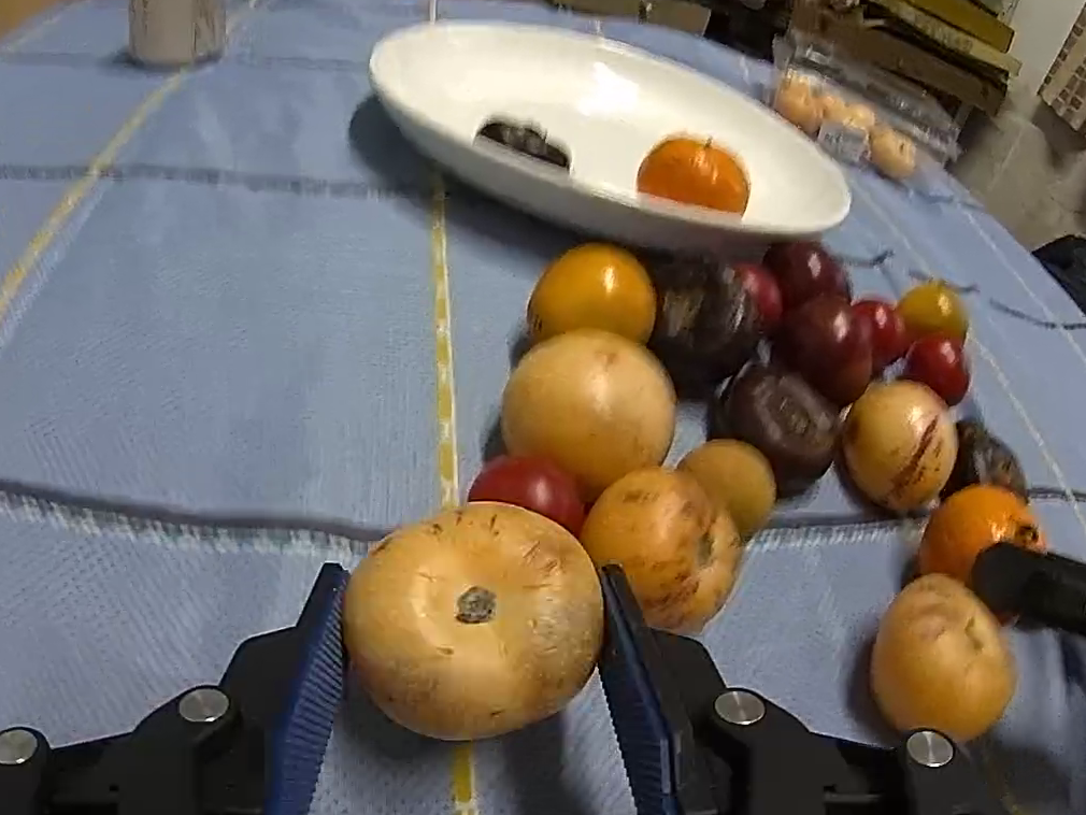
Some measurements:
Input: If someone blew on the dark fruit @ [772, 411] from the side facing the middle of the photo, which way would it drift in the image, left or right?
Output: right
Input: Seen from the reverse side of a transparent slide of this photo, which side of the dark fruit @ [772, 411] is the pale fruit @ [473, 614] on: right or left?
Output: right
Input: If you scatter-plot the objects' pixel coordinates on matplotlib's default y-up axes without inverting them, which of the dark fruit @ [772, 411] or the pale fruit @ [473, 614] is plotted higher?
Output: the pale fruit
